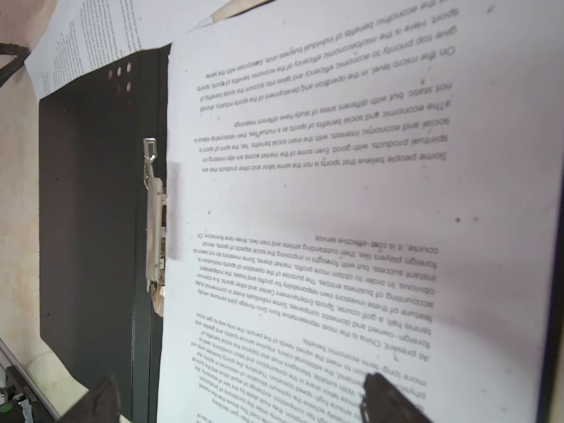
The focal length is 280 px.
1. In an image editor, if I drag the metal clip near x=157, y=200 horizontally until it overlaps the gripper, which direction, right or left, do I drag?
right
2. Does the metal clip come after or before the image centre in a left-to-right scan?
before
